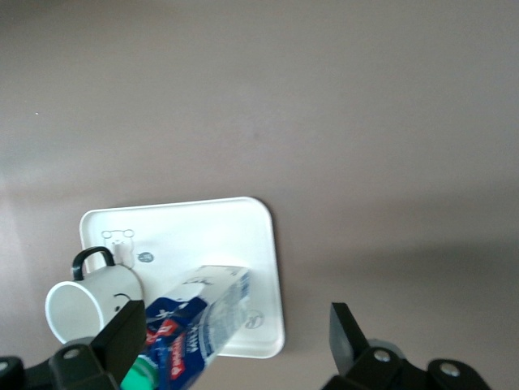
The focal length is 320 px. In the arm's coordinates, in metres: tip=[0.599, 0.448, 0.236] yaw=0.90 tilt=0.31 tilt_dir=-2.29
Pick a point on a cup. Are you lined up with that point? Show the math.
Cup: at (82, 305)
Where the gripper would land: (310, 225)
Offset right in the image ≈ -0.335 m
Offset up in the image ≈ -0.129 m
Image right, in the arm's axes = (cos(yaw), sin(yaw)) = (cos(0.90), sin(0.90)) = (0.622, 0.783)
Image up, in the arm's axes = (-sin(yaw), cos(yaw)) = (-0.783, 0.622)
Move = offset right × image right + offset up × image up = -0.335 × (0.622, 0.783) + (-0.129) × (-0.783, 0.622) = (-0.107, -0.343) m
New position = tip + move = (0.599, 0.448) + (-0.107, -0.343) = (0.492, 0.105) m
Length of the move = √((-0.107)² + (-0.343)²) = 0.359 m
Lined up (within 0.02 m)? 0.359 ≥ 0.02, so no
